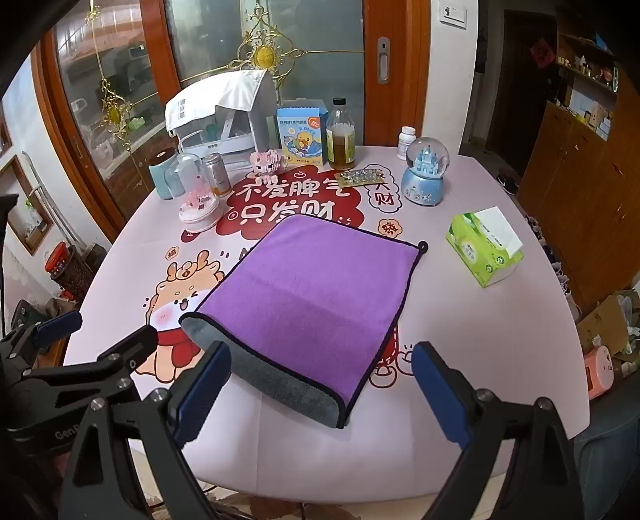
Operator: what is distance of the point at (501, 126) to the camera
Measure in centimeters. Number only.
Robot: 204.4
Operator: i need the depth for the point at (439, 116)
Measure in centimeters. Number only.
Robot: 61.1
Operator: So how far away from us is the point at (214, 280) in this picture (centimeters)? Number only.
Robot: 42.2
Operator: Would you say the point at (395, 275) or the point at (160, 406) is farther from the camera?
Robot: point at (395, 275)
Operator: Camera distance of the point at (327, 155) (centimeters)? Number only.
Robot: 63.8
Operator: Guess how far the point at (256, 69) is from the lens. Measure in centimeters. Number only.
Robot: 53.5
Operator: The point at (256, 69) from the point at (395, 275), distance (centimeters)? Number only.
Robot: 72.7
